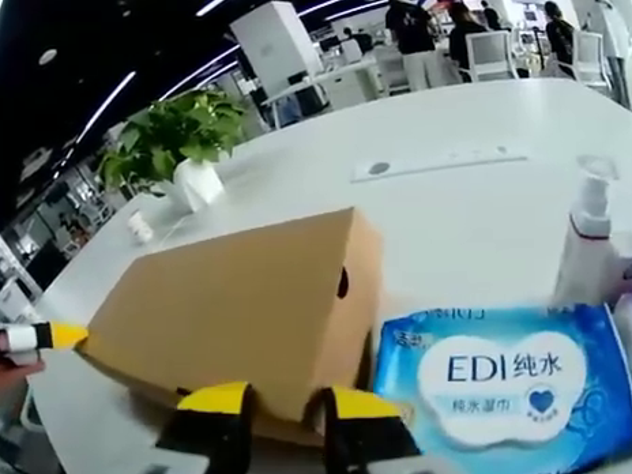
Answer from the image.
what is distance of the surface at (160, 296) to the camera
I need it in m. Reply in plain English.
The range from the camera to the surface at (160, 296) is 0.193 m.
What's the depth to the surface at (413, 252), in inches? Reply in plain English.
The camera is separated from the surface at (413, 252) by 11.1 in.
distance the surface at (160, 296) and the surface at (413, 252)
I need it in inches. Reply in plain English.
The estimated distance from the surface at (413, 252) to the surface at (160, 296) is 9.4 in.
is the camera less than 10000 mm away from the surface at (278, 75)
Yes.
